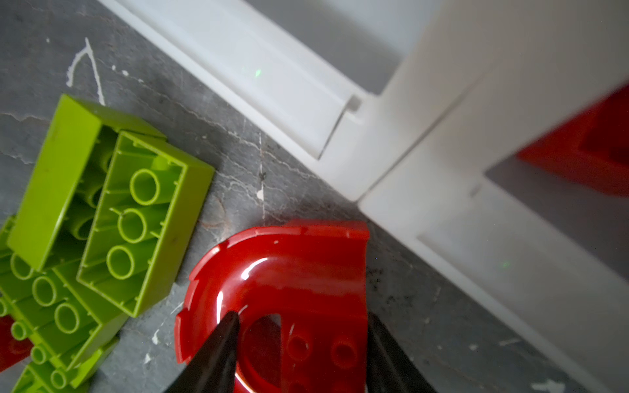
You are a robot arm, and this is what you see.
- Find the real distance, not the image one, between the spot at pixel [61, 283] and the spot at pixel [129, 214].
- 0.053 metres
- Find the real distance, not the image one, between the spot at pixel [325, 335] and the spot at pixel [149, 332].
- 0.100 metres
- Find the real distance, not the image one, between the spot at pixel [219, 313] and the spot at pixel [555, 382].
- 0.136 metres
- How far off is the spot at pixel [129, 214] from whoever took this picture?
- 0.088 metres
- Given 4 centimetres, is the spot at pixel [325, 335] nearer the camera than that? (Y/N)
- N
